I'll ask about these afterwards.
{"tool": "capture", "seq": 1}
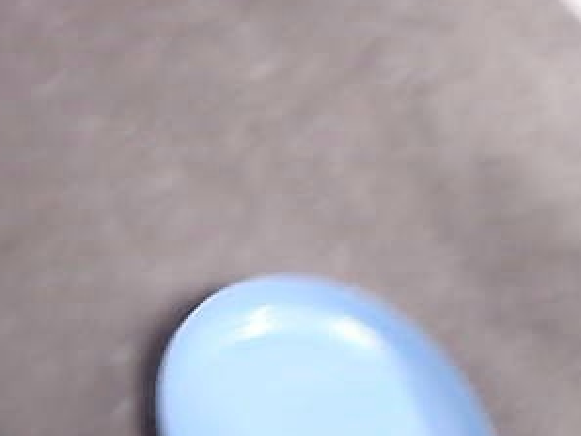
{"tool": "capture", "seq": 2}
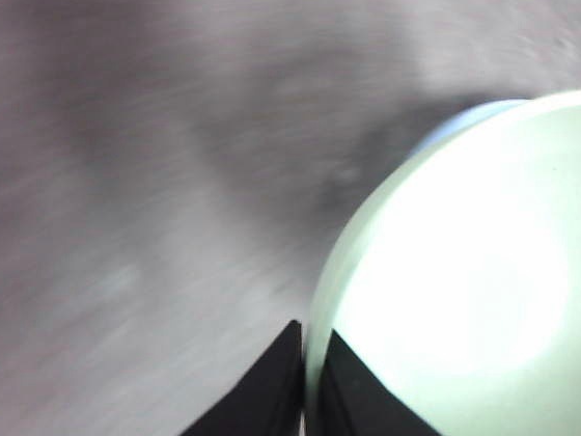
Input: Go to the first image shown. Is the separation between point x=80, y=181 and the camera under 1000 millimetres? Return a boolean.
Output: true
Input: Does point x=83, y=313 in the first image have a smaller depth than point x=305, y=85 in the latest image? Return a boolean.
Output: false
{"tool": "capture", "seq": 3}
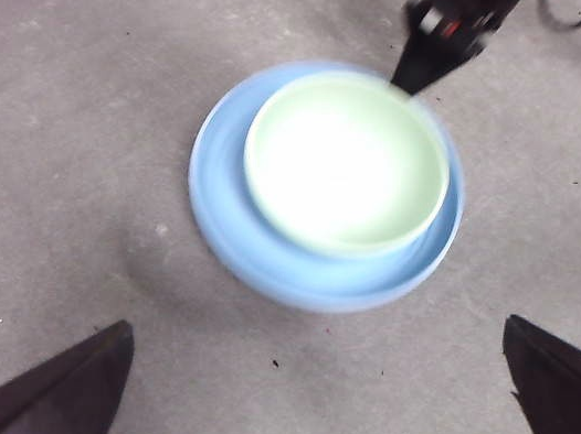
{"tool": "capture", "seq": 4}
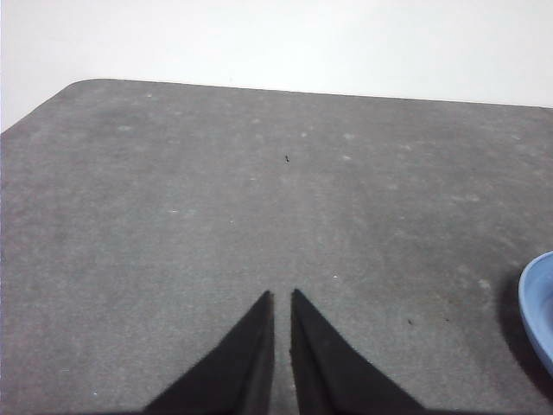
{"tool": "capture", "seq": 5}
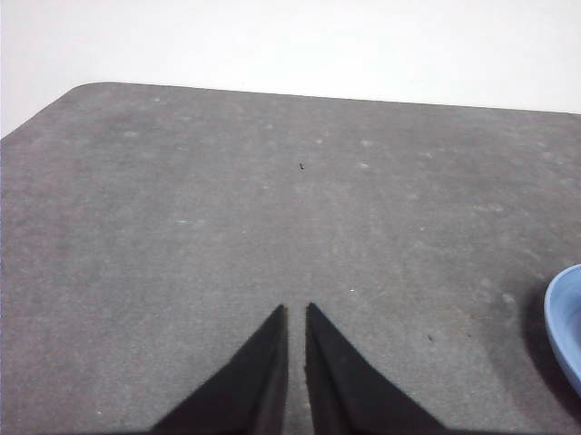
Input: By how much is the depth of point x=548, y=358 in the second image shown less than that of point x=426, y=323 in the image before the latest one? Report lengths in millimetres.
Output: 108 millimetres
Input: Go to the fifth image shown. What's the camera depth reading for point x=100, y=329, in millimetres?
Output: approximately 260 millimetres
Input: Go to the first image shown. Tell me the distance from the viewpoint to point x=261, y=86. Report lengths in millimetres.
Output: approximately 682 millimetres
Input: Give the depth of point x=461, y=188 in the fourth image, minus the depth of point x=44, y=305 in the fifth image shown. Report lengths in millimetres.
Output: 179 millimetres
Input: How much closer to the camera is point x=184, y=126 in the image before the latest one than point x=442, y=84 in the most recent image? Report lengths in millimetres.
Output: 183 millimetres
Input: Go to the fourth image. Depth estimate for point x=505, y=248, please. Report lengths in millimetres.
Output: approximately 361 millimetres
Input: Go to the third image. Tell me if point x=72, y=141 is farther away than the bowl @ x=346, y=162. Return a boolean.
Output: true
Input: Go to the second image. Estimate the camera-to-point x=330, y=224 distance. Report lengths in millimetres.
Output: approximately 258 millimetres
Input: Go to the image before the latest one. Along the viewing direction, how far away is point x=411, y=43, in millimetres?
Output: approximately 684 millimetres
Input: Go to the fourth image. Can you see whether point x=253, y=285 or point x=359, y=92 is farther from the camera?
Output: point x=359, y=92
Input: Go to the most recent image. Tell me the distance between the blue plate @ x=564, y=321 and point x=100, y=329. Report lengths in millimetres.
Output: approximately 318 millimetres
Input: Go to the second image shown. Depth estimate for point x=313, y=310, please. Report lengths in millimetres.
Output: approximately 112 millimetres
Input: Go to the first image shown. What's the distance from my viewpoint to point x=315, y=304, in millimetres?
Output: approximately 533 millimetres
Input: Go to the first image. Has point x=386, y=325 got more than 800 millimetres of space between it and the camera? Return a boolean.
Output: false
